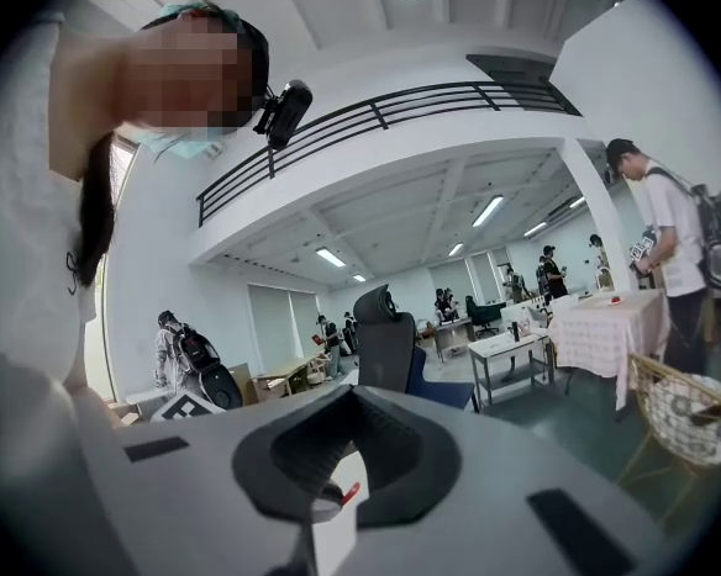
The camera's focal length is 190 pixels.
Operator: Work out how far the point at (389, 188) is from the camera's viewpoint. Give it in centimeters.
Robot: about 225.2 centimeters
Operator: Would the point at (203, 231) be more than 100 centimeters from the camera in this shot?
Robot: yes
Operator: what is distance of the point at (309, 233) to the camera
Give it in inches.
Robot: about 111.4 inches
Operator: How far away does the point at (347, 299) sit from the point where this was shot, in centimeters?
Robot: about 462.7 centimeters
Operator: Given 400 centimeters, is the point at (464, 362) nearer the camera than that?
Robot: yes
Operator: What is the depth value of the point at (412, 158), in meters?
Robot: about 1.492 meters
